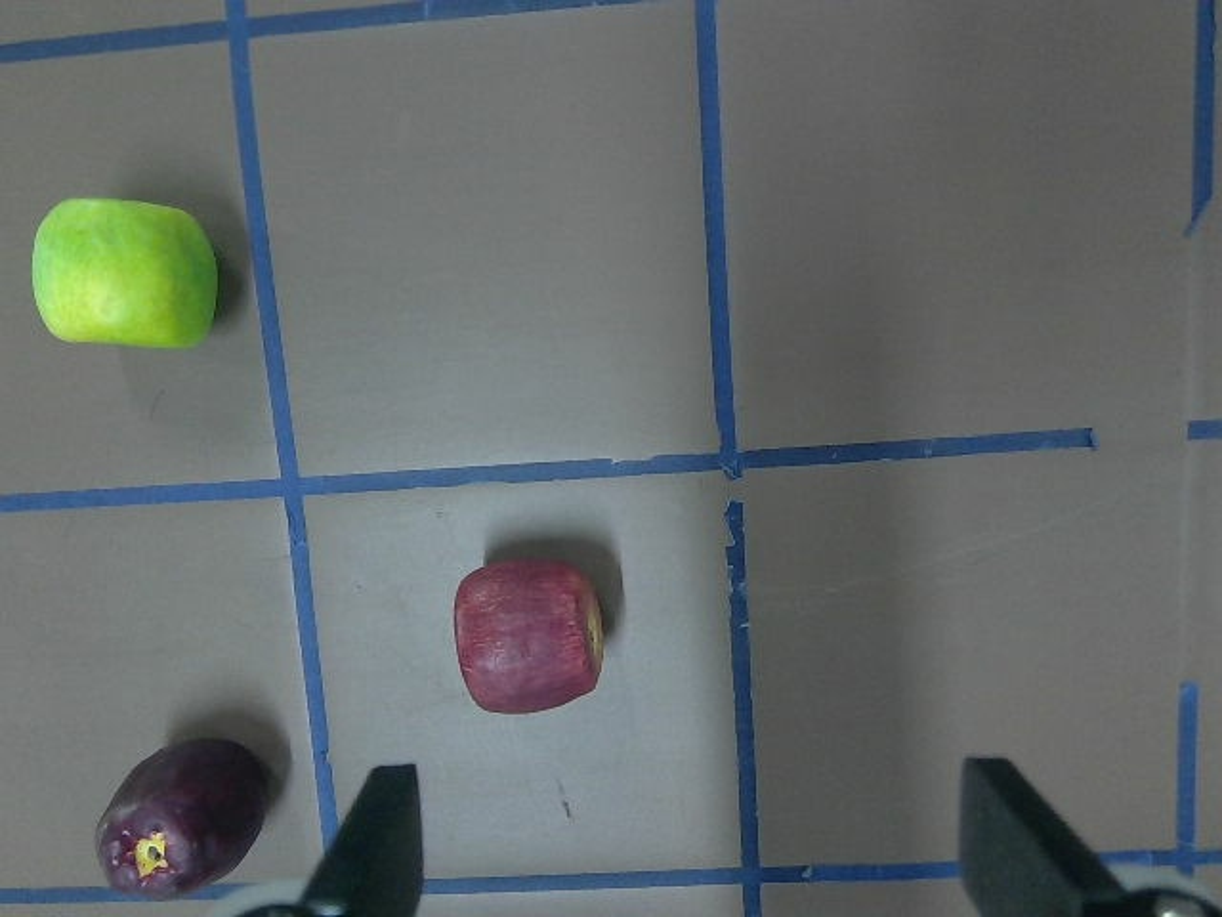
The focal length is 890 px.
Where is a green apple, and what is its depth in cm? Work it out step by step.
Location: (125, 274)
Edges: (121, 344), (131, 201)
Span in pixels = sqrt((131 - 121)^2 + (344 - 201)^2) = 143 px
Actual span: about 6.8 cm
Distance = focal length * actual span / span in pixels = 890 * 6.8 / 143 = 42.3 cm
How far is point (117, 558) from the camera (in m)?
0.501
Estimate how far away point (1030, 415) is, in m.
0.463
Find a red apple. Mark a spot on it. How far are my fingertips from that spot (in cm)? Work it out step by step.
Where the fingertips would meet: pixel (684, 779), depth: about 16.0 cm
Red apple: pixel (529, 637), depth: about 42.3 cm
Ahead = object depth - fingertip depth = 42.3 - 16.0 = 26.3 cm
Right of the fingertips: about -5.4 cm
Down from the fingertips: about 2.6 cm
Total distance = sqrt(ahead^2 + right^2 + down^2) = sqrt(26.3^2 + (-5.4)^2 + 2.6^2) = 27.0 cm
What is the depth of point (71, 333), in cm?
42.4
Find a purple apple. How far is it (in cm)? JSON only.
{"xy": [182, 820], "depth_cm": 44.0}
